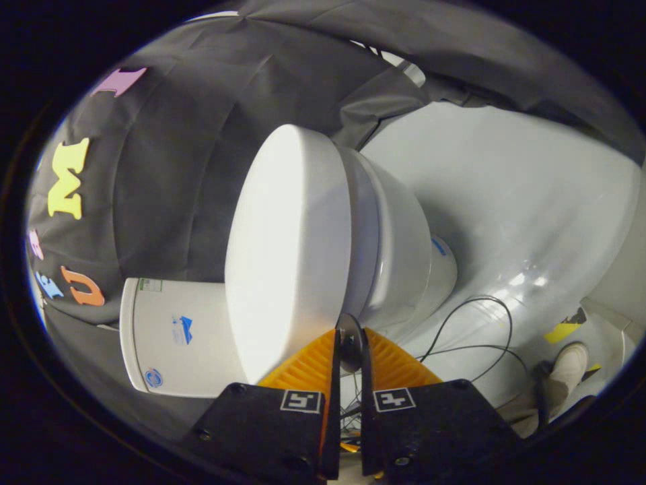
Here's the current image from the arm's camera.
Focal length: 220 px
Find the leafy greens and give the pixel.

Not visible.

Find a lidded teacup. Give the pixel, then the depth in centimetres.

No lidded teacup in this image.

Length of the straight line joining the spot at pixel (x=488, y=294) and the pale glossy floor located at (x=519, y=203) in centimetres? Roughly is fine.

Around 26 cm.

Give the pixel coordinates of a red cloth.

Red cloth not found.

